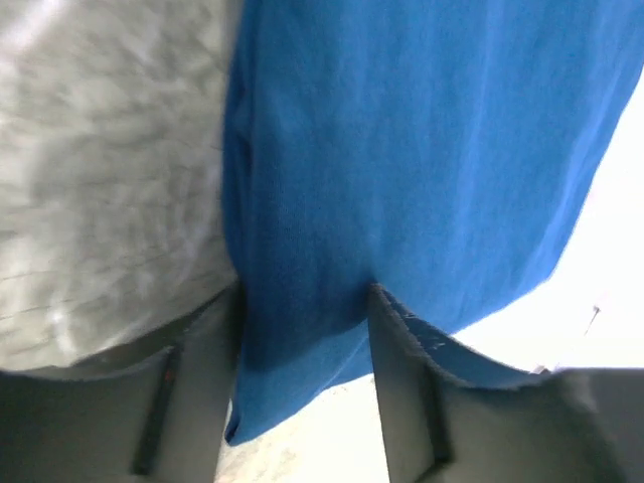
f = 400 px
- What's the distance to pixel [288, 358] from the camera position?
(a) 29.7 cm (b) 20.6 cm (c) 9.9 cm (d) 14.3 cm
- d
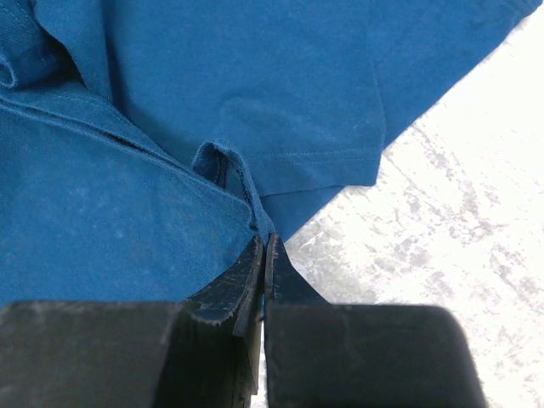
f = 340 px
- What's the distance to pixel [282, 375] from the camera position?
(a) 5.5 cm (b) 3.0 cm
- b
